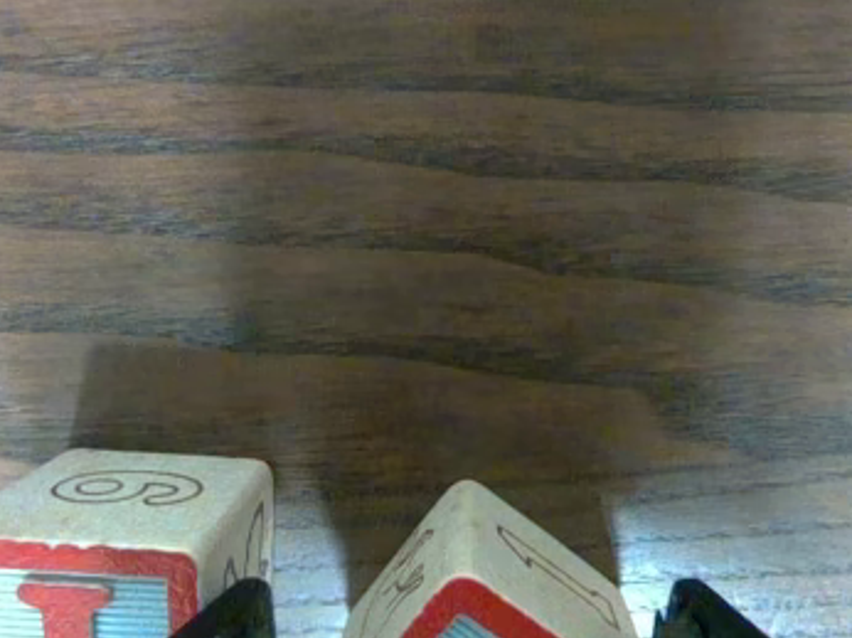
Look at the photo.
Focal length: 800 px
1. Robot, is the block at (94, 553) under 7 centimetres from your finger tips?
Yes.
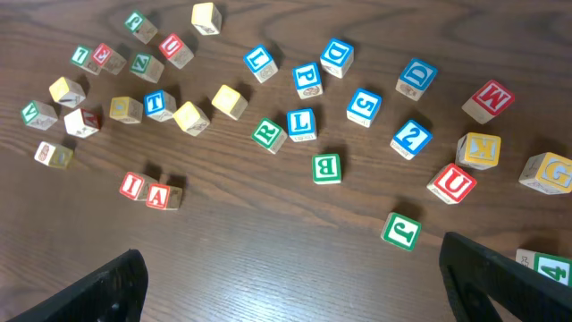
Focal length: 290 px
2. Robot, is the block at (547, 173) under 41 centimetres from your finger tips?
Yes.
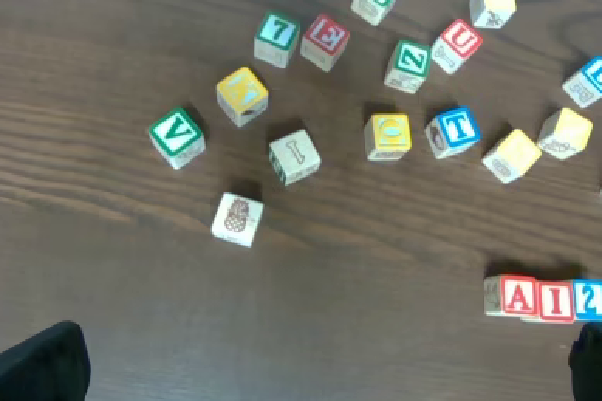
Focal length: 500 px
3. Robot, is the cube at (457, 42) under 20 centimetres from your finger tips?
No.
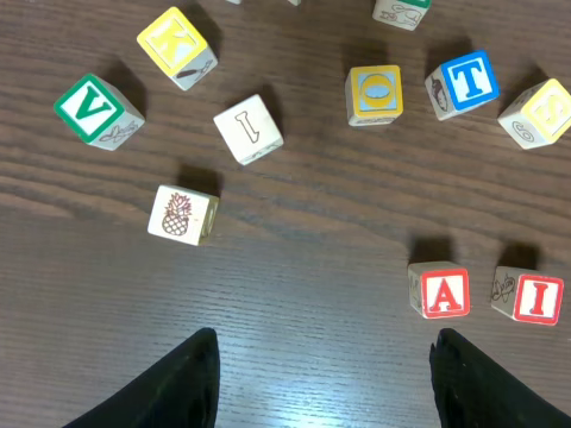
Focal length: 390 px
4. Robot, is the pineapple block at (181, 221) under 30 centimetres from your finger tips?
Yes.
